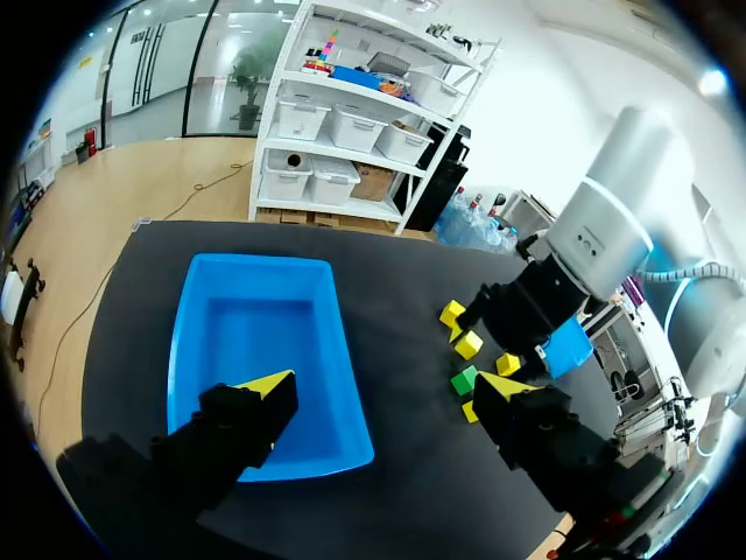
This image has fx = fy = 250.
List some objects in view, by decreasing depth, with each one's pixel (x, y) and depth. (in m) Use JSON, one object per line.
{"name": "plastic water bottle", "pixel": [457, 231], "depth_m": 1.991}
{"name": "plastic water bottle", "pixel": [457, 203], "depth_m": 1.970}
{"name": "white storage shelf", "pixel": [386, 210], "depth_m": 1.804}
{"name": "clear plastic storage bin", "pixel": [332, 182], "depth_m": 1.410}
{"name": "clear plastic storage bin", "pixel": [400, 142], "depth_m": 1.339}
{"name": "clear plastic storage bin", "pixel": [281, 181], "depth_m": 1.289}
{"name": "white storage shelf", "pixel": [322, 145], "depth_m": 1.191}
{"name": "clear plastic storage bin", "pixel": [354, 128], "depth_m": 1.186}
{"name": "clear plastic storage bin", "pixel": [433, 93], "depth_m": 1.119}
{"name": "white storage shelf", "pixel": [375, 95], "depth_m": 1.053}
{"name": "clear plastic storage bin", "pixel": [298, 117], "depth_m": 1.044}
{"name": "yellow cube", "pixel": [452, 309], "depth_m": 0.393}
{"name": "yellow cube", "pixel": [507, 363], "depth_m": 0.365}
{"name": "yellow cube", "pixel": [470, 344], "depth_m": 0.357}
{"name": "green cube", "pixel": [464, 382], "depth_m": 0.311}
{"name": "blue plastic tray", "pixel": [239, 319], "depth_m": 0.267}

